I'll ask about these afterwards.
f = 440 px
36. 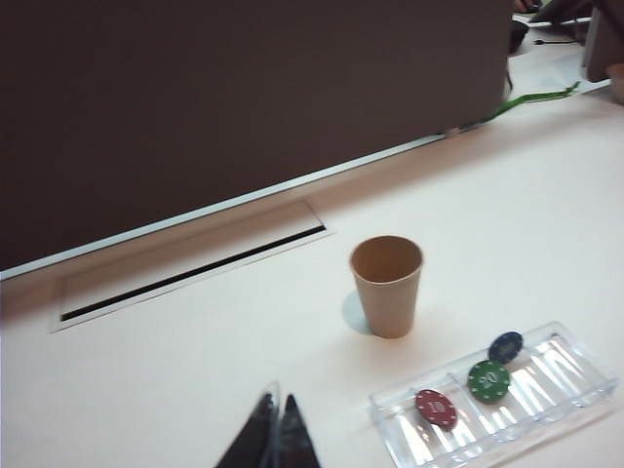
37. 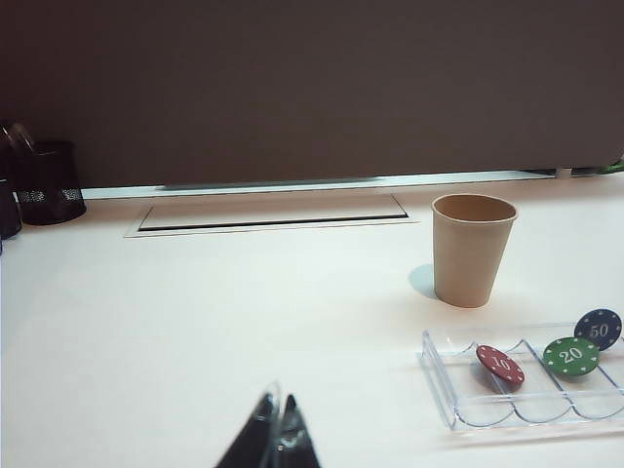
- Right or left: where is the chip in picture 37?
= right
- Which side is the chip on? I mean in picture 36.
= right
